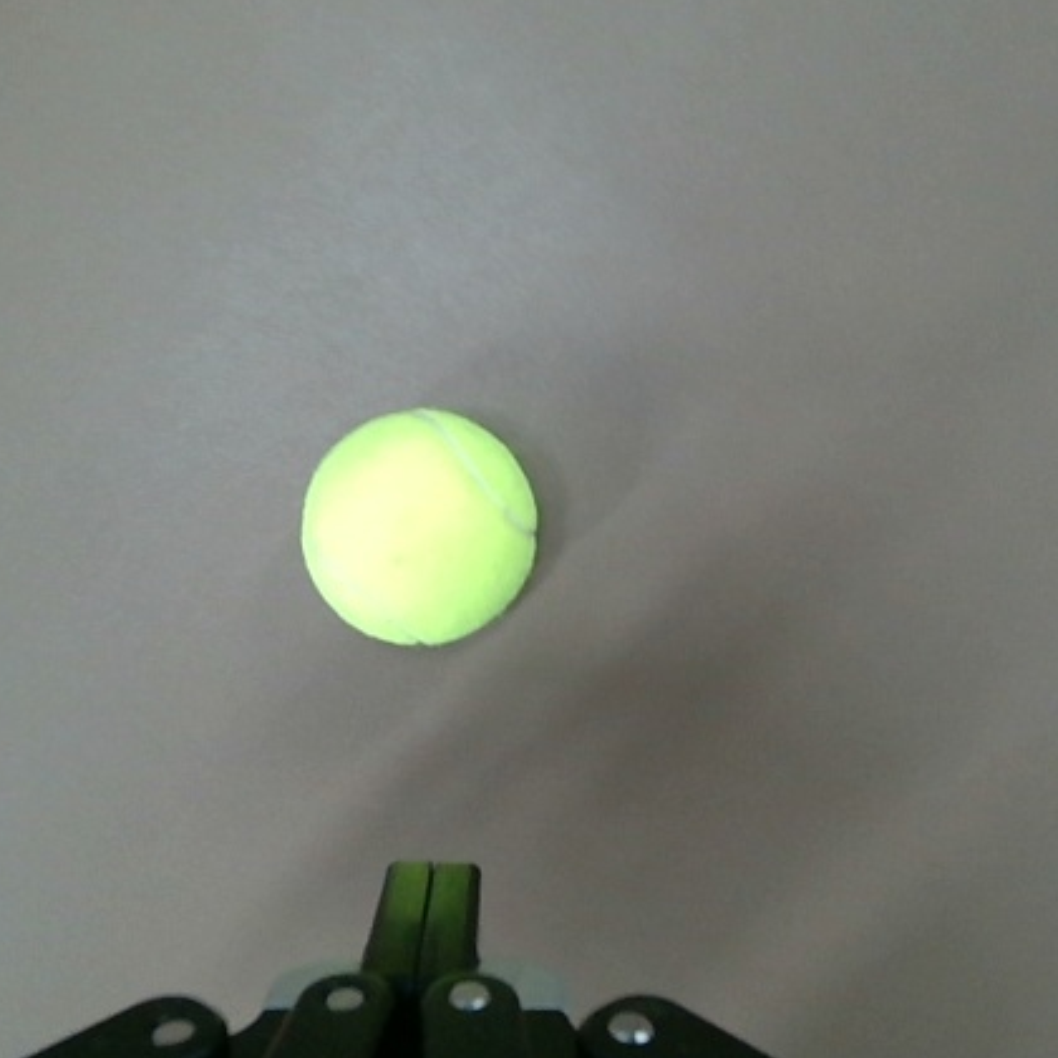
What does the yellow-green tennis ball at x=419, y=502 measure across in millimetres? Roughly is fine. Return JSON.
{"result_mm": 63}
